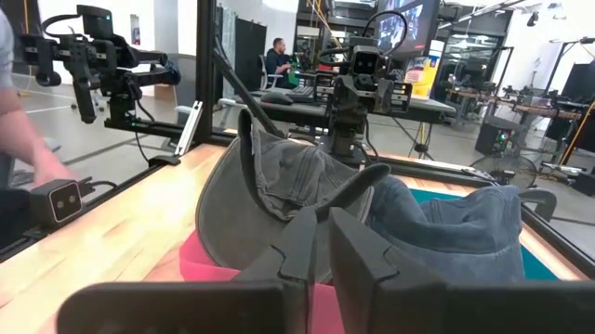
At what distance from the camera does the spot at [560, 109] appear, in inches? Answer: That's 135.0 in.
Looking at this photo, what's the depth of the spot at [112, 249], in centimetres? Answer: Roughly 36.3 cm from the viewpoint.
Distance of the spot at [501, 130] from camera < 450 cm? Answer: Yes.
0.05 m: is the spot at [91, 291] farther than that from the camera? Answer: No.
